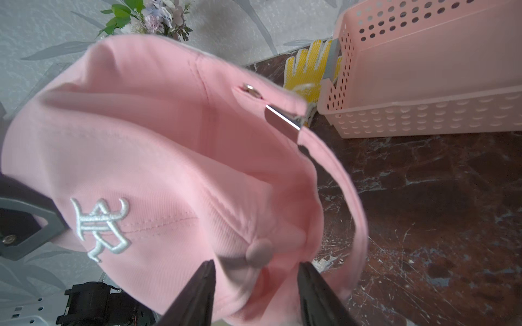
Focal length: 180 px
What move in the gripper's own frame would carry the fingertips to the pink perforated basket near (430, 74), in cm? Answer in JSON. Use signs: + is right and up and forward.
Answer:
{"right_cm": 26.0, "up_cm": 7.8, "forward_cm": 24.1}
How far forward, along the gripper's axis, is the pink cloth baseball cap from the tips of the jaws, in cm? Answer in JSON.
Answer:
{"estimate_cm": 3.4}
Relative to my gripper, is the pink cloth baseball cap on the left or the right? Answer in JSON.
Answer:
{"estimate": "left"}
